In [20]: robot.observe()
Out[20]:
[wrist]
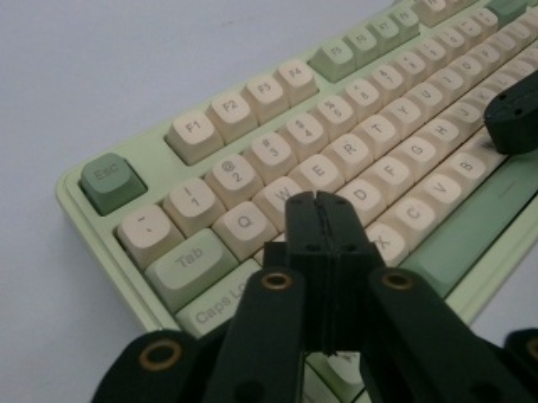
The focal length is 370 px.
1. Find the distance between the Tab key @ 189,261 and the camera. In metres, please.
0.122 m
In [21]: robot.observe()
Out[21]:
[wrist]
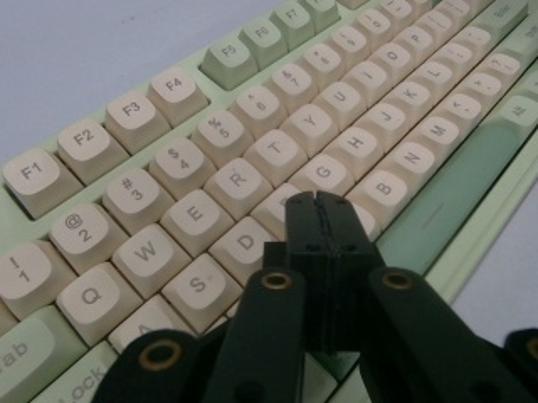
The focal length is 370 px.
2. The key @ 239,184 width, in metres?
0.017 m
